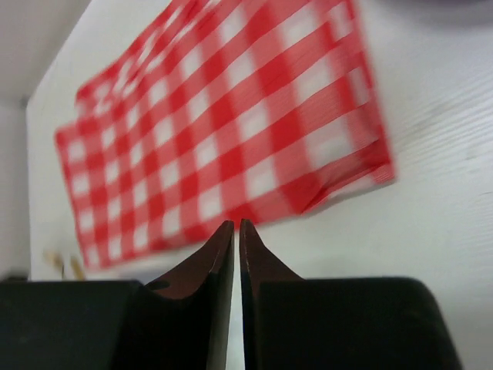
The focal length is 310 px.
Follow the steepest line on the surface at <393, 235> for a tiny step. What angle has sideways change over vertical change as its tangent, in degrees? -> 90 deg.
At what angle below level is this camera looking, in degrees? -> 50 deg.
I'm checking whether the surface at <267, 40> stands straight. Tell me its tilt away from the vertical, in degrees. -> 88 deg.
